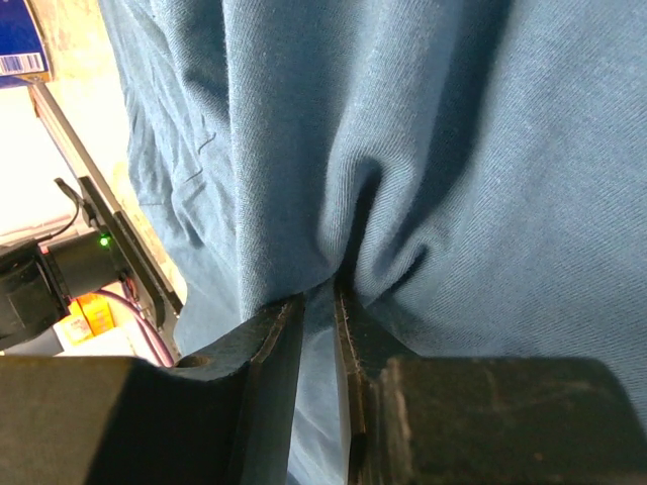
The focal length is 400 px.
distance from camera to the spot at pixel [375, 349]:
0.083 metres
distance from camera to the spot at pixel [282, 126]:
0.099 metres
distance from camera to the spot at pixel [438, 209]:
0.102 metres
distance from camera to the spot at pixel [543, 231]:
0.083 metres
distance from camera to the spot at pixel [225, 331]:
0.258 metres
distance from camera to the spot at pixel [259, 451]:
0.068 metres
